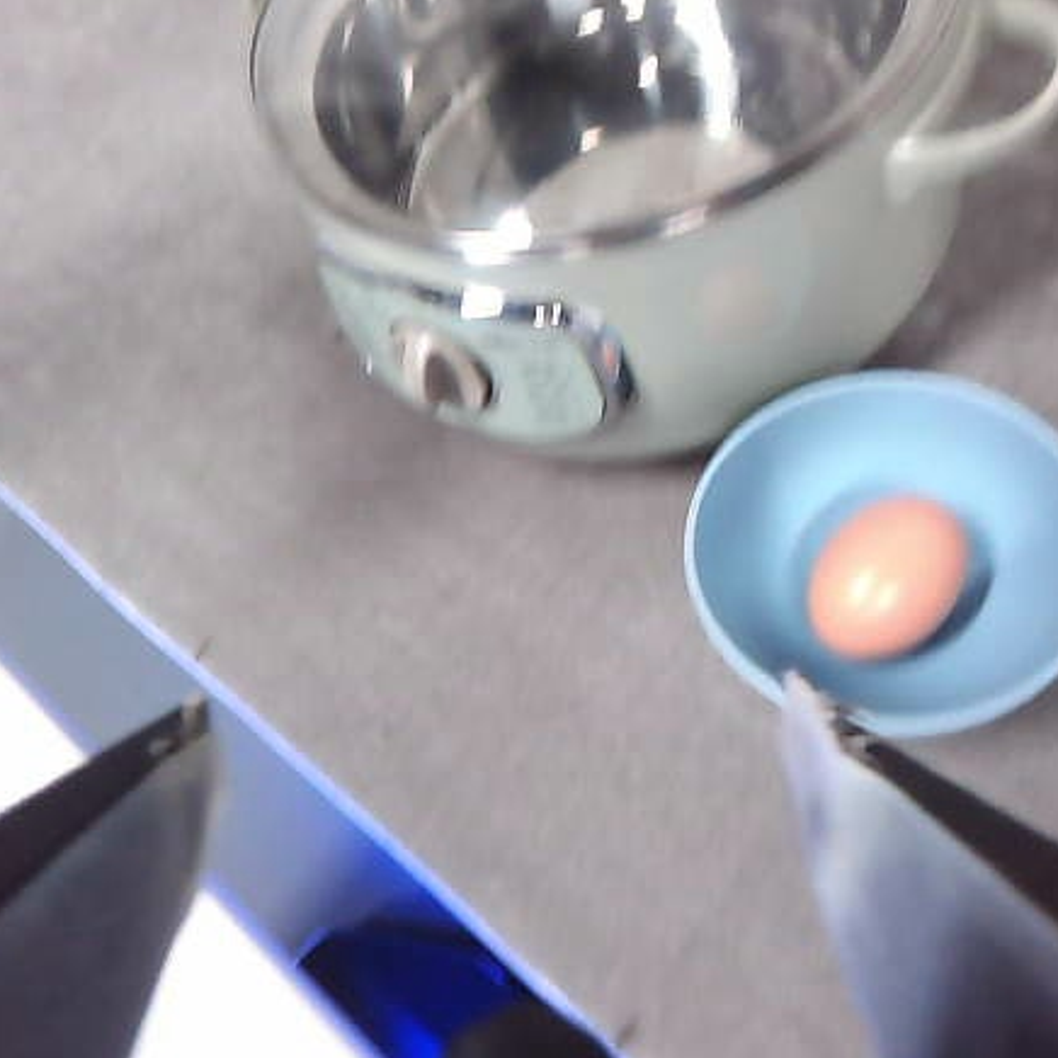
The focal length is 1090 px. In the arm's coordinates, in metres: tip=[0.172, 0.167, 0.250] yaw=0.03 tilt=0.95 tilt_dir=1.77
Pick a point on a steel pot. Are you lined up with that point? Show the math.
Steel pot: pixel (627, 185)
Going straight down, the gripper lands at: (680, 1017)
Error right in the picture ≈ 0.005 m (measured parallel to the ground, though from here the point appears left of the landing spot)
Error up in the picture ≈ 0.335 m
Picture right, in the arm's axes = (cos(yaw), sin(yaw)) = (cos(0.03), sin(0.03)) = (1.000, 0.030)
Picture up, in the arm's axes = (-sin(yaw), cos(yaw)) = (-0.030, 1.000)
Move = error right * picture right + error up * picture up = 0.005 * (1.000, 0.030) + 0.335 * (-0.030, 1.000) = (-0.005, 0.335) m
Goal = tip + move = (0.172, 0.167) + (-0.005, 0.335) = (0.167, 0.502) m
Length of the move = sqrt((-0.005)^2 + 0.335^2) = 0.335 m
Lined up (within 0.02 m)? 0.335 >= 0.02, so no
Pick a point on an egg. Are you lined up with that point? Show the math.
Egg: pixel (886, 581)
Going straight down, the gripper lands at: (680, 1017)
Error right in the picture ≈ 0.078 m
Error up in the picture ≈ 0.117 m
Picture right, in the arm's axes = (cos(yaw), sin(yaw)) = (cos(0.03), sin(0.03)) = (1.000, 0.030)
Picture up, in the arm's axes = (-sin(yaw), cos(yaw)) = (-0.030, 1.000)
Move = error right * picture right + error up * picture up = 0.078 * (1.000, 0.030) + 0.117 * (-0.030, 1.000) = (0.074, 0.119) m
Goal = tip + move = (0.172, 0.167) + (0.074, 0.119) = (0.246, 0.286) m
Length of the move = sqrt(0.074^2 + 0.119^2) = 0.140 m
Lined up (within 0.02 m)? 0.140 >= 0.02, so no
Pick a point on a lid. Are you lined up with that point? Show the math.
Lid: pixel (476, 95)
Going straight down, the gripper lands at: (680, 1017)
Error right in the picture ≈ -0.053 m
Error up in the picture ≈ 0.358 m
Picture right, in the arm's axes = (cos(yaw), sin(yaw)) = (cos(0.03), sin(0.03)) = (1.000, 0.030)
Picture up, in the arm's axes = (-sin(yaw), cos(yaw)) = (-0.030, 1.000)
Move = error right * picture right + error up * picture up = -0.053 * (1.000, 0.030) + 0.358 * (-0.030, 1.000) = (-0.064, 0.356) m
Goal = tip + move = (0.172, 0.167) + (-0.064, 0.356) = (0.108, 0.523) m
Length of the move = sqrt((-0.064)^2 + 0.356^2) = 0.362 m
Lined up (within 0.02 m)? 0.362 >= 0.02, so no
